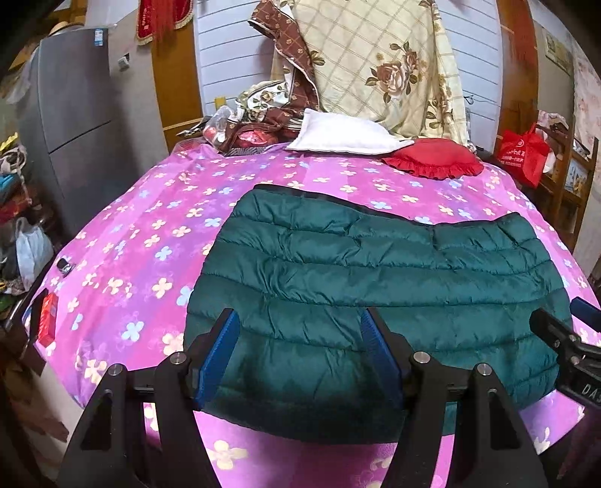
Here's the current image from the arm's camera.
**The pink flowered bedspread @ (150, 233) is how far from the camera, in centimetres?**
about 44.0 centimetres

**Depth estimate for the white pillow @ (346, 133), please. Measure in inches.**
about 28.5 inches

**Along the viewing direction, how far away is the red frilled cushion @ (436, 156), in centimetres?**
about 60.6 centimetres

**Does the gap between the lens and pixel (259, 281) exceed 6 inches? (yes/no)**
yes

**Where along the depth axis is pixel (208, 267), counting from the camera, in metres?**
about 0.202 metres

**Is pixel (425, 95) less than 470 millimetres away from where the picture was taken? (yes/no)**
no

